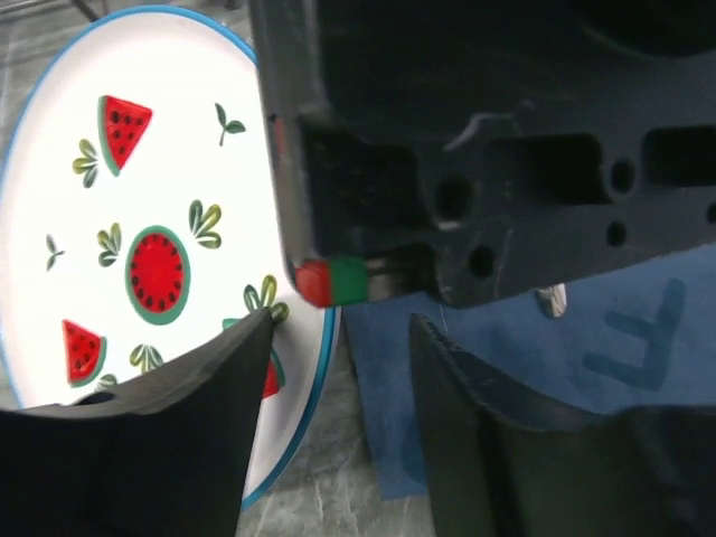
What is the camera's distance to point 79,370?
20.6 centimetres

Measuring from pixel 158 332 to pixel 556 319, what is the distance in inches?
7.32

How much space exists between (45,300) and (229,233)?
0.398 ft

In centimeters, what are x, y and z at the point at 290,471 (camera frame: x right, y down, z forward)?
(-3.3, 10.0, 21.8)

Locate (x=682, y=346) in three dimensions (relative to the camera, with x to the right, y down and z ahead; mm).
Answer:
(160, 37, 212)

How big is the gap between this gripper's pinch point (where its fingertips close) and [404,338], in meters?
0.077

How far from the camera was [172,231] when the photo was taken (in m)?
0.180

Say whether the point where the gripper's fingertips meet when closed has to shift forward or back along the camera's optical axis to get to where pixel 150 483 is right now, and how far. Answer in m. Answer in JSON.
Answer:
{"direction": "back", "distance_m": 0.082}

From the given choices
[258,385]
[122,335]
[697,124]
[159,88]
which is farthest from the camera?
[122,335]

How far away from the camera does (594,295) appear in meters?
0.216

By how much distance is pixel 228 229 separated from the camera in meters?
0.165

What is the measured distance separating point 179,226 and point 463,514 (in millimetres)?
149

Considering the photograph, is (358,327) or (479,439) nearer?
(479,439)

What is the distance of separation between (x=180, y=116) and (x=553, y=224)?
0.163 meters

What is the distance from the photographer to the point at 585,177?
0.153 ft

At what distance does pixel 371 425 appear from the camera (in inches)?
8.47

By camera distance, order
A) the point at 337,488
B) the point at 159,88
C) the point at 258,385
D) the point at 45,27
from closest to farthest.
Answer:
1. the point at 258,385
2. the point at 159,88
3. the point at 337,488
4. the point at 45,27

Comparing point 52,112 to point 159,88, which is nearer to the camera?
point 159,88

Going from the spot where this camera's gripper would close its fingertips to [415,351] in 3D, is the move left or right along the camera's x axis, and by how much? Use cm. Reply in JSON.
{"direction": "right", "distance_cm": 2.5}

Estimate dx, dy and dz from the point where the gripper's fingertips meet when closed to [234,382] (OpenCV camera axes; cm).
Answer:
(-2.5, 1.0, -3.9)

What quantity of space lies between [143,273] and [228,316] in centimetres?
5.2

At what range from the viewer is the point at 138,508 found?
0.221ft

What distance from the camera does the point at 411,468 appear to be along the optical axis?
0.696ft

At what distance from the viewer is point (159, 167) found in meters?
0.180

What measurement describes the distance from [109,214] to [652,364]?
0.879ft

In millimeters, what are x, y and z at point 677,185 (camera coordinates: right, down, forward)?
(40, -11, 54)

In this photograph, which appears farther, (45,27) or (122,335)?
(45,27)
